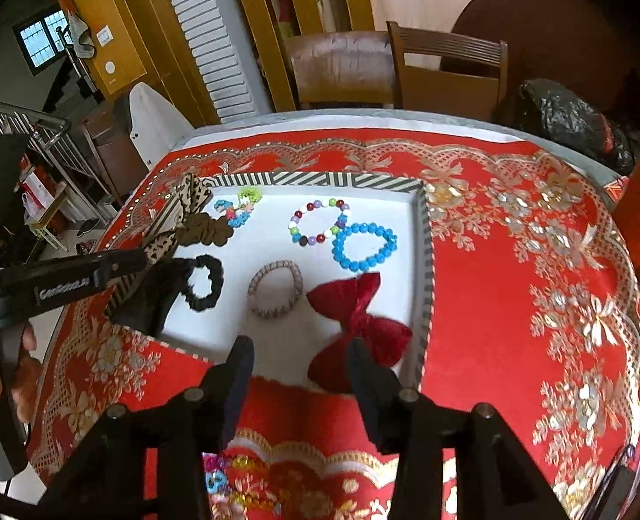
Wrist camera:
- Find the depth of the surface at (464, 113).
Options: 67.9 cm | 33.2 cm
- 67.9 cm
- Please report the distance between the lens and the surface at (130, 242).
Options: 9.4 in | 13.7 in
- 13.7 in
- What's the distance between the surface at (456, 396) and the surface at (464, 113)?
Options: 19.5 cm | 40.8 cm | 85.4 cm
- 85.4 cm
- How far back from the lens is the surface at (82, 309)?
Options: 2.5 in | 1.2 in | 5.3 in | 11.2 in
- 11.2 in
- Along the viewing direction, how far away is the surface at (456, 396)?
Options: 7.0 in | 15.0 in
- 7.0 in
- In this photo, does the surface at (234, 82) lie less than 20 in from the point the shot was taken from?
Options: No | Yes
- No
